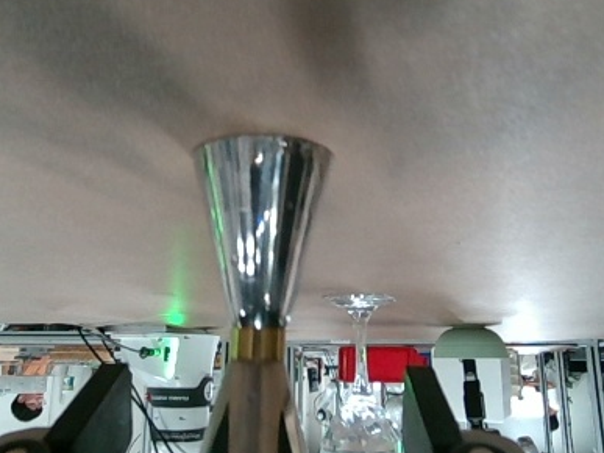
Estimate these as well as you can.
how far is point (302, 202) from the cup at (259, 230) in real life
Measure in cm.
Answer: 1.4 cm
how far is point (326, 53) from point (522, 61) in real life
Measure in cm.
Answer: 3.8 cm
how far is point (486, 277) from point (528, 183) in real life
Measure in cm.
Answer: 23.8 cm
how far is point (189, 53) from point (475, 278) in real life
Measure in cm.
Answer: 36.1 cm
